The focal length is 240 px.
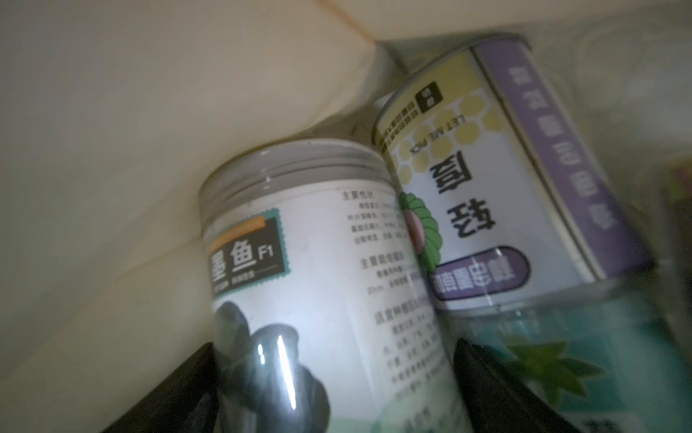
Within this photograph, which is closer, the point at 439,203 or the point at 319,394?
the point at 319,394

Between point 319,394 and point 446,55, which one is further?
point 446,55

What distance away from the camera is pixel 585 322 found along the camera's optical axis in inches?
2.68

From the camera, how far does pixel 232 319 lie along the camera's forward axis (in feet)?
0.247

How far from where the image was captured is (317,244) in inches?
2.93

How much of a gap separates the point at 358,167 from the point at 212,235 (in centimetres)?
5.5

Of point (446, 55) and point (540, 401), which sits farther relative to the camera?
point (446, 55)

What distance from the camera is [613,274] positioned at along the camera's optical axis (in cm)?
6.8

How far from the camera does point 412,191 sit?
9.5cm

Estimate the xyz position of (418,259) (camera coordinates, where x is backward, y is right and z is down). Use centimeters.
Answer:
(-9.5, 3.1, 1.6)

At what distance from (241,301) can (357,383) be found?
0.041 m

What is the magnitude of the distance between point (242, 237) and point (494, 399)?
0.090 meters

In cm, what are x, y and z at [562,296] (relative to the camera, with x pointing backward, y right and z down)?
(-7.0, 6.5, 2.2)

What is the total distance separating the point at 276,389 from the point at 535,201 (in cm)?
9.2

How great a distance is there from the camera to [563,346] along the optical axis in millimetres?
70

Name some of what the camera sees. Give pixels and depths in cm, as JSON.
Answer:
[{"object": "white-labelled seed jar", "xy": [318, 281], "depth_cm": 7.2}, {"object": "purple-labelled jar", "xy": [486, 187], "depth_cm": 8.0}]

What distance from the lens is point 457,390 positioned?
0.278 ft

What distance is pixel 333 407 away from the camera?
0.212 ft
